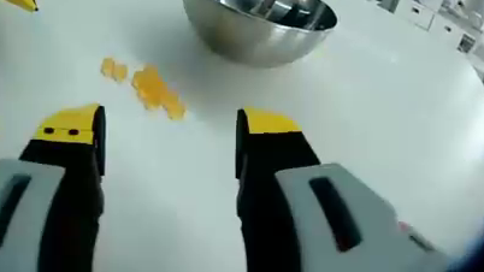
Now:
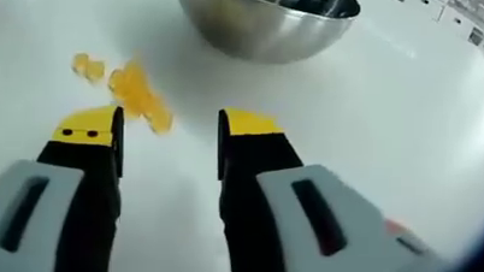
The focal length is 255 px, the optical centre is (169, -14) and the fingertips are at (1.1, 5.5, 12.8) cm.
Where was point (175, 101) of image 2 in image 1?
[186, 100]
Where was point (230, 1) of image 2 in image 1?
[228, 17]
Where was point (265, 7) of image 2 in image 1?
[256, 22]
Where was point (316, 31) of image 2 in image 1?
[297, 42]
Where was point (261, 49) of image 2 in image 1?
[253, 56]
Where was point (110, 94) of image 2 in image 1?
[134, 92]
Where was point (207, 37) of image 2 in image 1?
[209, 45]
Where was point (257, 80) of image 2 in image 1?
[249, 80]
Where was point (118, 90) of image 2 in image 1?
[141, 89]
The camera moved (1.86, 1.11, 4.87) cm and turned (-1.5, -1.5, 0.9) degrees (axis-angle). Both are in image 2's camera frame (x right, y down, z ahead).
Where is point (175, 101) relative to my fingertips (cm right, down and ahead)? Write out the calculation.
Match in image 1: (186, 100)
Lens distortion: too large to triangulate
Depth by eye: about 18.2 cm
Right of the camera: about 0.5 cm
Down from the camera: about 8.9 cm
Offset = (right, down, depth) - fingertips = (0.5, 8.9, 18.2) - (1.1, 5.5, 12.8) = (-0.6, 3.4, 5.4) cm
Between the fingers? no
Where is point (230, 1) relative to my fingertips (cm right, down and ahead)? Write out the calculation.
Match in image 1: (228, 17)
Lens distortion: small
Without the rotation = (228, 17) rotated by (1.5, 1.5, -0.9) degrees = (235, 9)
Parallax in y = 9 - 1 = 8 px, too small to triangulate
Depth by eye: about 17.1 cm
Right of the camera = (x - centre x) * depth / focal length = (230 - 169) * 17.1 / 255 = 4.1 cm
Down from the camera = (y - centre y) * depth / focal length = (1 - (-14)) * 17.1 / 255 = 1.0 cm
Offset = (right, down, depth) - fingertips = (4.1, 1.0, 17.1) - (1.1, 5.5, 12.8) = (3.0, -4.5, 4.3) cm
Between the fingers? no
